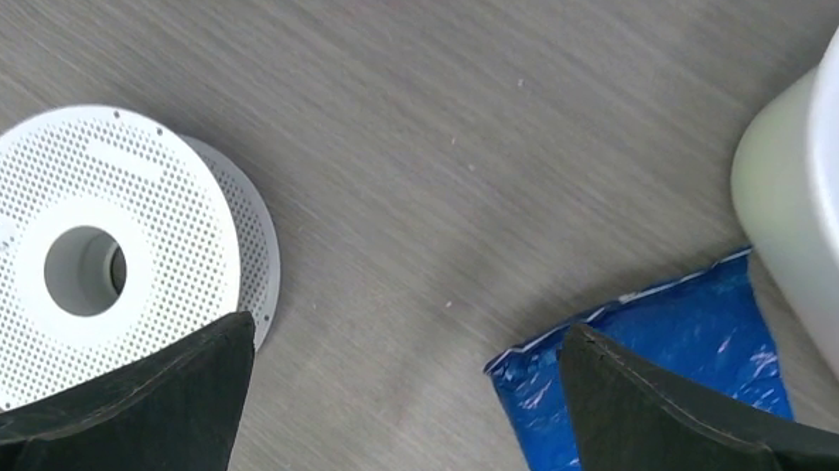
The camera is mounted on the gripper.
Looking down the gripper's axis, the fingertips are behind the spool seen at <64, 229> by 14.5 cm.
From the hand's current position, the spool seen at <64, 229> is to the left.
